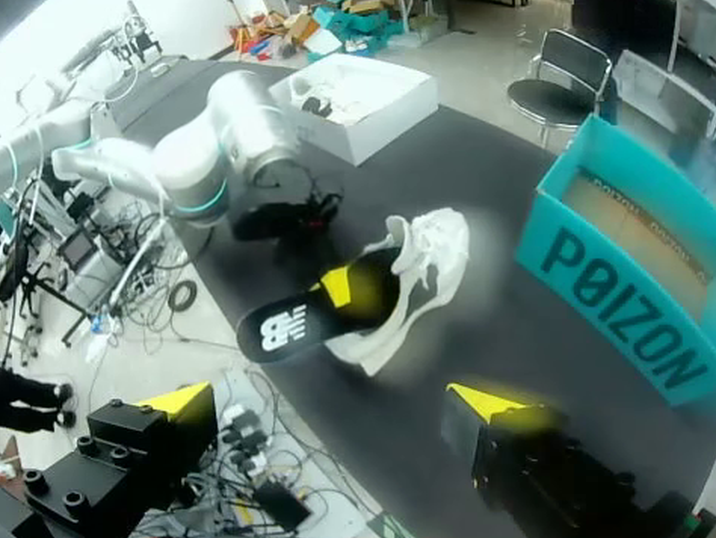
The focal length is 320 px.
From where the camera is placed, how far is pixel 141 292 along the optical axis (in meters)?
1.609

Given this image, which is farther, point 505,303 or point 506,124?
point 506,124

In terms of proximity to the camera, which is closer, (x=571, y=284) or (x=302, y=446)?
(x=571, y=284)

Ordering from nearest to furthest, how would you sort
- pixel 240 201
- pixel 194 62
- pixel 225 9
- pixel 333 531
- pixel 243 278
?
pixel 240 201 → pixel 243 278 → pixel 333 531 → pixel 194 62 → pixel 225 9

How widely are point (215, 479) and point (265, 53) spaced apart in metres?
4.178

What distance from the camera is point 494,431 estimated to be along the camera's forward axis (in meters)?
0.082

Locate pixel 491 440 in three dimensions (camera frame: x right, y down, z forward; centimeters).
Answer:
(4.2, 5.2, 8.2)

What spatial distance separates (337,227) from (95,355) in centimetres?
194.2

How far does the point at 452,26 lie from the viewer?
2813 mm

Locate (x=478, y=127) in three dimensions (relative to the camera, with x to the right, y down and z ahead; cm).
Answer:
(28.4, -32.8, 65.6)

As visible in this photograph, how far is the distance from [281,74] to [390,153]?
0.721m

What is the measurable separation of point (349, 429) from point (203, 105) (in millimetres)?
1280

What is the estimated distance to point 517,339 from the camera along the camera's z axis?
41.1cm

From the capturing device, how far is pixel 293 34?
9.023 feet

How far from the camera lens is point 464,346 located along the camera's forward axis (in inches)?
16.63

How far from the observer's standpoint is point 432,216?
461mm

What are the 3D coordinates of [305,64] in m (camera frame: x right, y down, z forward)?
(-0.507, -2.157, 2.830)

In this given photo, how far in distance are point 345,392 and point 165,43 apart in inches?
195.11

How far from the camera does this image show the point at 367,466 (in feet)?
1.188

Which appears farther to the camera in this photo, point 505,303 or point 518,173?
point 518,173

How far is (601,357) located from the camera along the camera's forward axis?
0.363m

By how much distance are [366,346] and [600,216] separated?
1.633ft

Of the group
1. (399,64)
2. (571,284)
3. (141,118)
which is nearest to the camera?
(571,284)
